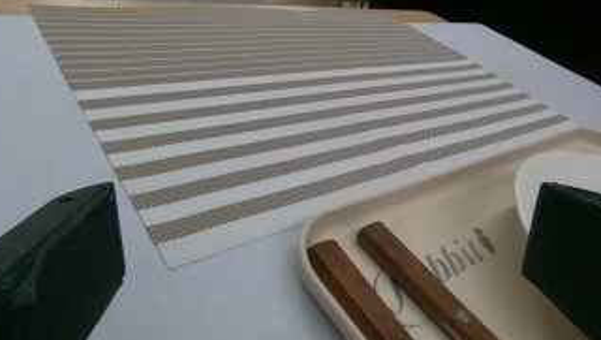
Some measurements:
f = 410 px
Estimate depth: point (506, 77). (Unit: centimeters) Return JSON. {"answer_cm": 50.9}
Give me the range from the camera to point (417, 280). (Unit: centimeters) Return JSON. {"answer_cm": 19.0}
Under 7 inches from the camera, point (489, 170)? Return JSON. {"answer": false}
